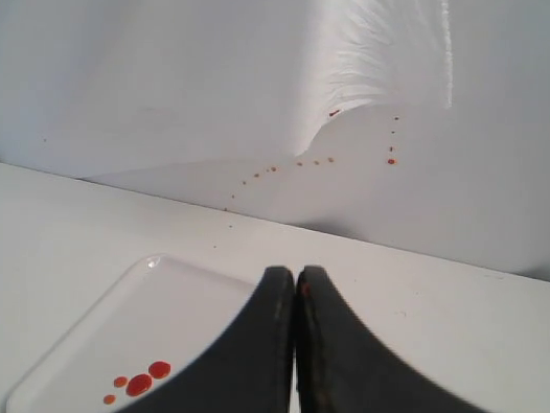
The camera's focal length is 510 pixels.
Q: Next, the distance between the red sauce @ (139, 383) and point (392, 302). Give it in metres. Roughly is fine. Format: JSON
A: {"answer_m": 0.32}
Q: Point (345, 374) closer than 0.18 m to the lens? Format: JSON
A: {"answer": true}
Q: Need depth of the red sauce @ (139, 383) from the camera. Give it in metres. Roughly is fine. Format: JSON
A: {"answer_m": 0.54}
Q: What distance is there between point (211, 375) and the tray @ (163, 302)? Give it in metres. Roughly is fine. Format: JSON
A: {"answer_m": 0.59}
Q: Is point (354, 372) in front of the tray @ (163, 302), as seen from the camera? Format: JSON
A: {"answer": true}
Q: Between point (155, 93) and point (211, 375), which is further from where the shot was taken? Format: JSON
A: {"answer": "point (155, 93)"}
Q: Depth estimate for point (392, 302), please. Give it in metres. Roughly is fine. Format: JSON
A: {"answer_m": 0.67}
Q: How far does the camera sit from point (369, 127)? Give it in metres. Roughly is fine. Format: JSON
A: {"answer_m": 0.67}
